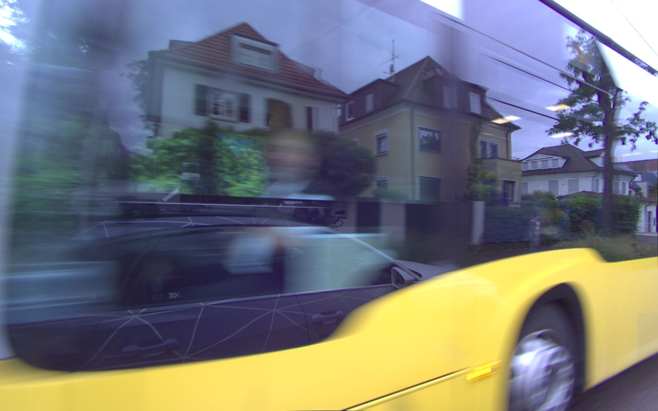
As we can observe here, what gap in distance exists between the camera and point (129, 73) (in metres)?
1.01

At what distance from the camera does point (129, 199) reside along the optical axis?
1.01 metres

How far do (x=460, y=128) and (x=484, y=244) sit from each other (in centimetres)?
106

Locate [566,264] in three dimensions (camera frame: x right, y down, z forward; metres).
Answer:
(1.51, 0.35, 2.18)

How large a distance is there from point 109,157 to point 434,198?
2845 millimetres

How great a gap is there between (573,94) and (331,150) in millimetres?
1880

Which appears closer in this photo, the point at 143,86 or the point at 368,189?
the point at 143,86

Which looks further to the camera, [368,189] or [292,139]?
[368,189]

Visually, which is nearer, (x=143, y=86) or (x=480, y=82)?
(x=143, y=86)

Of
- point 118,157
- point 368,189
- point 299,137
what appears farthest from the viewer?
point 118,157

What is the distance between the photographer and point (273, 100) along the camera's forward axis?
3.66 feet

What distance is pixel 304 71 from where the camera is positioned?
4.40 ft

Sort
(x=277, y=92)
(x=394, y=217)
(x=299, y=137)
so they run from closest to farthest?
(x=277, y=92) < (x=394, y=217) < (x=299, y=137)

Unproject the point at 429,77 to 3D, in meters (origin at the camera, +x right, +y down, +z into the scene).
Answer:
(0.44, -0.57, 1.52)

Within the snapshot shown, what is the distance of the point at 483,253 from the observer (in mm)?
2366

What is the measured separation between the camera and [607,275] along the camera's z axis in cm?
251

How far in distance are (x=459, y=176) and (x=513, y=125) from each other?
13.0 feet

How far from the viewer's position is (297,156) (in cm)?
166

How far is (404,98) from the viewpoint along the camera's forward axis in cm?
161

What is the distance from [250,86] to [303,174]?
66 cm

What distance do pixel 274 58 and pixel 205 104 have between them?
276 mm

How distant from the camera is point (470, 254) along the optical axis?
2392mm

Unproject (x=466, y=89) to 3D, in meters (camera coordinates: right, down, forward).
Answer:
(0.66, -0.56, 1.64)
